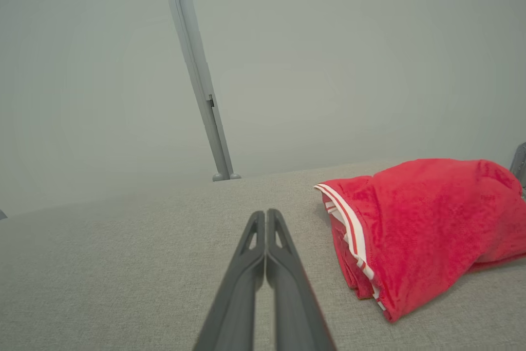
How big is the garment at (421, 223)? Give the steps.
Real size: about 21.7 cm
Opposite edges: (338, 260), (518, 181)
Size in the image = sqrt((518 - 338)^2 + (260 - 181)^2) = 197 px
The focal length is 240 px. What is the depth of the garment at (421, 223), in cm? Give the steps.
Depth = focal length * real size / size in the image = 240 * 21.7 / 197 = 26.4 cm
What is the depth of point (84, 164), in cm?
85.9
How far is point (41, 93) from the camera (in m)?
0.737
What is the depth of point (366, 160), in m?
0.792
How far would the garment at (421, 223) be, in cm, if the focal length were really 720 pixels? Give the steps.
Depth = focal length * real size / size in the image = 720 * 21.7 / 197 = 79.3 cm
